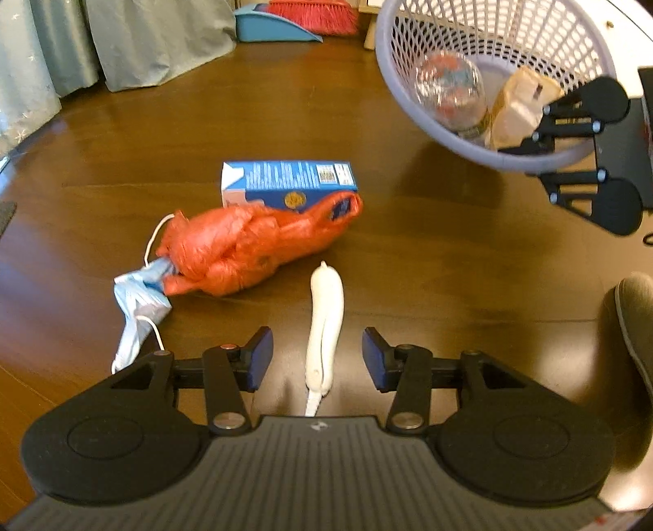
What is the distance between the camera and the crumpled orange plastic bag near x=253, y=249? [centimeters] 23.6
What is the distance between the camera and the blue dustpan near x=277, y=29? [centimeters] 64.7
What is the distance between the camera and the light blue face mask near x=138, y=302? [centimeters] 22.2
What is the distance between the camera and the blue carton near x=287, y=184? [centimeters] 26.1
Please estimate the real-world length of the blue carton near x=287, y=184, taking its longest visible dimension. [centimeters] 12.1
